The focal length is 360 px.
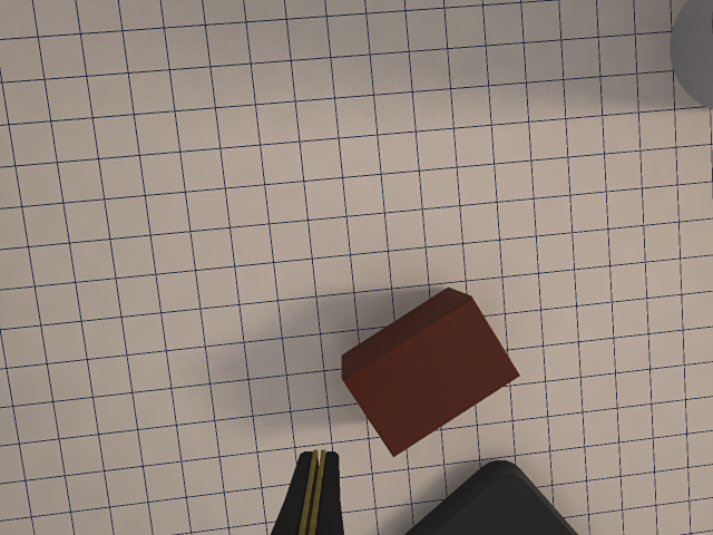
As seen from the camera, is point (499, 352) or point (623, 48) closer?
point (499, 352)

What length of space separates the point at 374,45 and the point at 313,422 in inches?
5.46

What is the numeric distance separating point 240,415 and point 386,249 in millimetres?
82

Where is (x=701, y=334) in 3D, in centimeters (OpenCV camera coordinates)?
(13.4, 2.6, 14.0)

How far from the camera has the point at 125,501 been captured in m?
0.133

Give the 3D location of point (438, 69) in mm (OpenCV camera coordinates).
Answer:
(29, -71, 129)

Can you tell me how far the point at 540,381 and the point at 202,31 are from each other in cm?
17.7

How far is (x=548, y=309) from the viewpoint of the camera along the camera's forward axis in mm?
136

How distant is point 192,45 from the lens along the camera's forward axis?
0.124 m

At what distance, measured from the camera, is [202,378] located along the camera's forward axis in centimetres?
13.1

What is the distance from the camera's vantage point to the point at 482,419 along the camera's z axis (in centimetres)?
13.8

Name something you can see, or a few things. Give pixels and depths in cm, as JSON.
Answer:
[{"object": "block", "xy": [426, 369], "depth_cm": 11.0}]

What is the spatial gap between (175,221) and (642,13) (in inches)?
7.27

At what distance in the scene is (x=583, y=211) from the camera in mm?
134

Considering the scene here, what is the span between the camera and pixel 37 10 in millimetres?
121

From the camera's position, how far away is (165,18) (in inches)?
4.84
